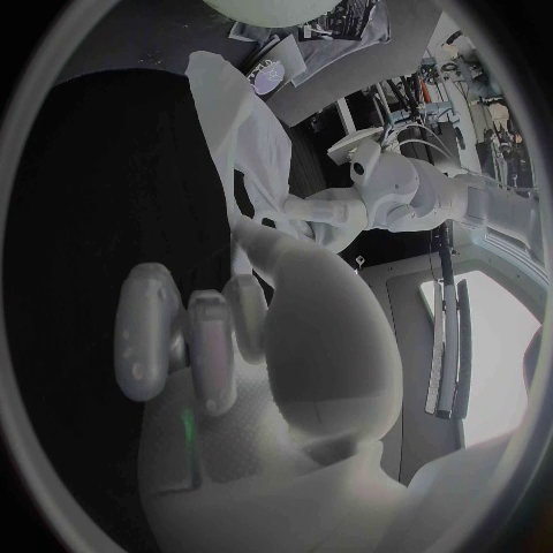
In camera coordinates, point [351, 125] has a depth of 106.7 cm.
